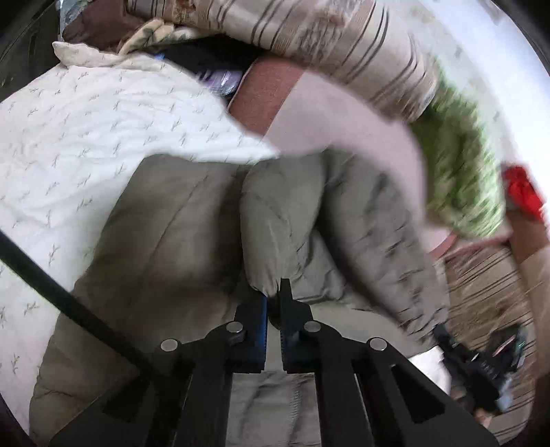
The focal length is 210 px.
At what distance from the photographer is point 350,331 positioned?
0.524ft

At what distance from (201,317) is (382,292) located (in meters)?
0.169

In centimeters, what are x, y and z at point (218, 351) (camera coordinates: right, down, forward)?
(-2.0, 4.3, 6.4)

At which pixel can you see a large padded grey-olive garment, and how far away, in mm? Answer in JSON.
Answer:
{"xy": [179, 241], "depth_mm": 162}

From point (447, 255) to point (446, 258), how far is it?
0.48 inches

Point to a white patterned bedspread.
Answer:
[86,138]

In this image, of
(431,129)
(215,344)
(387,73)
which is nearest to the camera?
(215,344)

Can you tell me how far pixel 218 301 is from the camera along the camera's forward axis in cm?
15.7

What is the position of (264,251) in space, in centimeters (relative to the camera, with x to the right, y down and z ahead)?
(-0.6, 1.4, 13.0)

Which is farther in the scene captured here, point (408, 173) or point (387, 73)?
point (408, 173)

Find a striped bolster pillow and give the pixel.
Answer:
(344, 38)

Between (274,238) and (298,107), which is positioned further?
(298,107)

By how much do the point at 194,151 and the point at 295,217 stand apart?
0.697ft

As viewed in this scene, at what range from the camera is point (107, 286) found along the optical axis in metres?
0.131

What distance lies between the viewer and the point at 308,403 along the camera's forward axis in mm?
180

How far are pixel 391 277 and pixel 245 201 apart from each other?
16.4 cm

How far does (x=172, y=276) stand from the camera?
0.494 ft

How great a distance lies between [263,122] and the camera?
38.8cm

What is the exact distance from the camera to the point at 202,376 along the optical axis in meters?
0.052

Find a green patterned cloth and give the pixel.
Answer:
(461, 179)

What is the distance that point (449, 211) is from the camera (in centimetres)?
40.5
